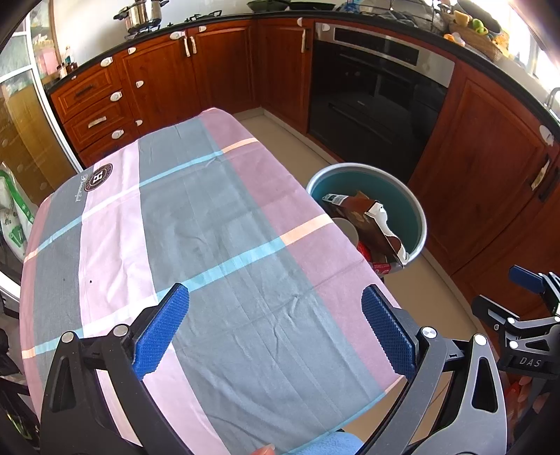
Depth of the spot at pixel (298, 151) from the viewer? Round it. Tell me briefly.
The spot at pixel (298, 151) is at a depth of 113 centimetres.
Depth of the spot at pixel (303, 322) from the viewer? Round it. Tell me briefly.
The spot at pixel (303, 322) is at a depth of 19 centimetres.
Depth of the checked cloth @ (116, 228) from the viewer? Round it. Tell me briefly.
The checked cloth @ (116, 228) is at a depth of 26 centimetres.
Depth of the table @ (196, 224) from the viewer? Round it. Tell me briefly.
The table @ (196, 224) is at a depth of 26 centimetres.
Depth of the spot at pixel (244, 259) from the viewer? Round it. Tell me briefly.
The spot at pixel (244, 259) is at a depth of 23 centimetres.
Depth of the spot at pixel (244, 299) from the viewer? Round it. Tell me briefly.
The spot at pixel (244, 299) is at a depth of 20 centimetres.
